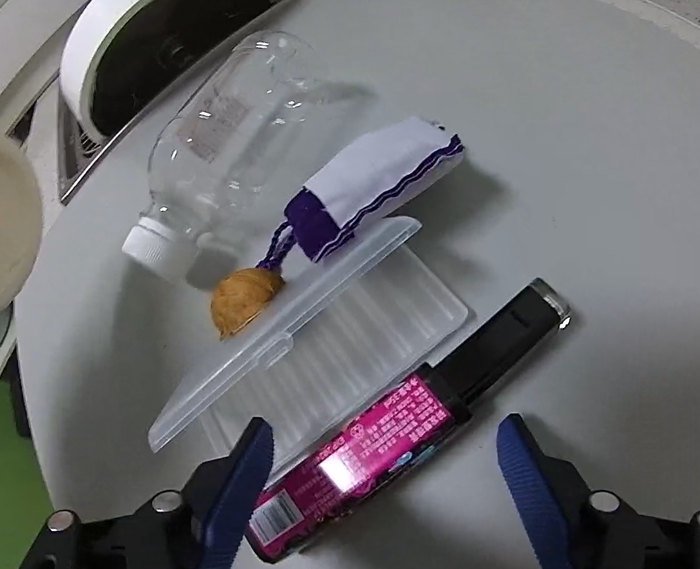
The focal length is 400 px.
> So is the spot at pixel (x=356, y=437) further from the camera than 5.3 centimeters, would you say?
Yes.
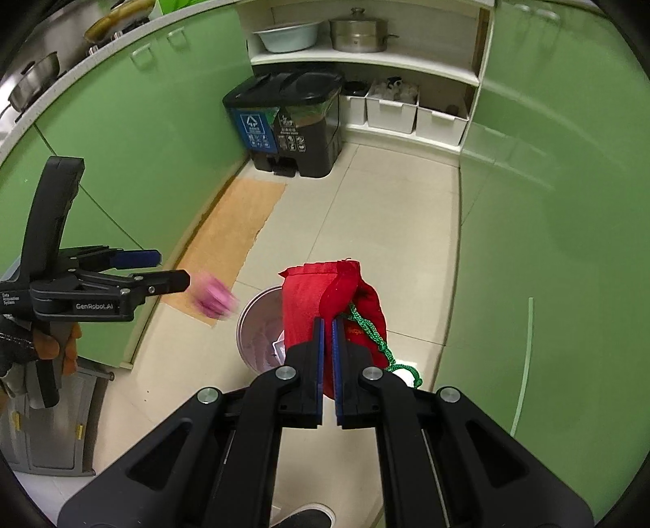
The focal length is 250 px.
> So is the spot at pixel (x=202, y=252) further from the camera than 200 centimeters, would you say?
No.
